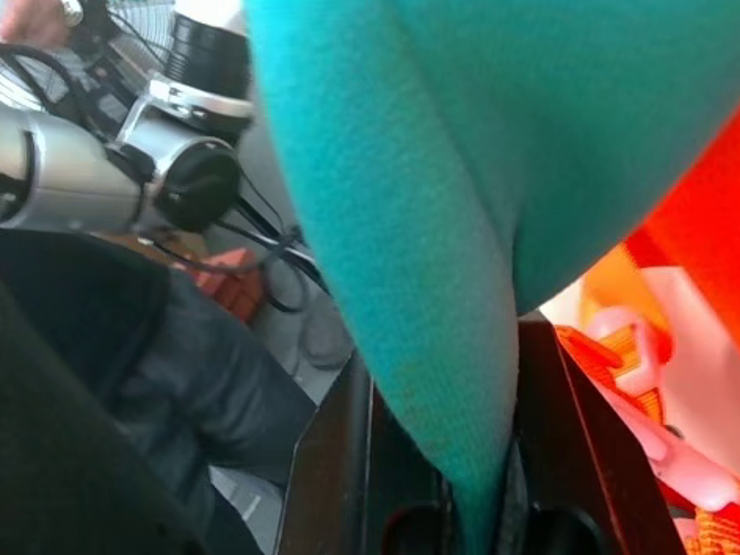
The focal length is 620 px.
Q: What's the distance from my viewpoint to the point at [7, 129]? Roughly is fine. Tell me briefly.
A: From the viewpoint of this photo, the point at [7, 129] is 31 centimeters away.
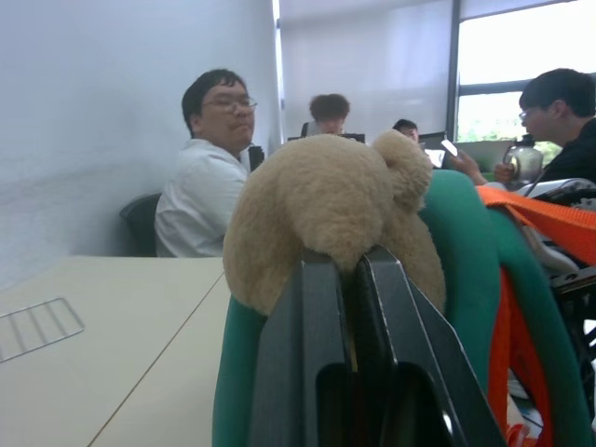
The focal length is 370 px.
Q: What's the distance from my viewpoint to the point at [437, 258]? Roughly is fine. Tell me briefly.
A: From the viewpoint of this photo, the point at [437, 258] is 11 centimeters away.
